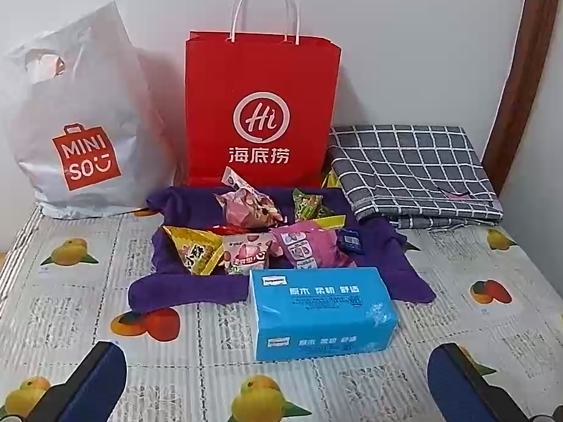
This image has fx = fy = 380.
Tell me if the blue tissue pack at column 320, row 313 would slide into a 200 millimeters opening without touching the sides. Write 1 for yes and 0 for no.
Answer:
1
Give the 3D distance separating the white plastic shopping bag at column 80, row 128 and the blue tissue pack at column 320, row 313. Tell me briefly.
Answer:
Around 406 millimeters, point to point.
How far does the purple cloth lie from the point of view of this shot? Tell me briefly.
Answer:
About 438 millimeters from the camera.
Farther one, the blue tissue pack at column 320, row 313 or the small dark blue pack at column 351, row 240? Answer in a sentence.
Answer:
The small dark blue pack lies farther out.
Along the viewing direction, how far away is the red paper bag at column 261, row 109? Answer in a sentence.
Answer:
The depth is 537 millimeters.
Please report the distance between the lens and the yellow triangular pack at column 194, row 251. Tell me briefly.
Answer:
Estimated at 468 millimeters.
